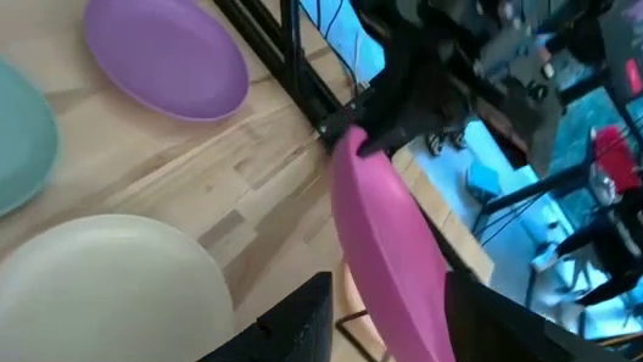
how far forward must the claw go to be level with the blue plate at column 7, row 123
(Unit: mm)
Close to 277 mm.
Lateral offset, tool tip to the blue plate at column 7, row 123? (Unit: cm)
That's 33.9 cm left.
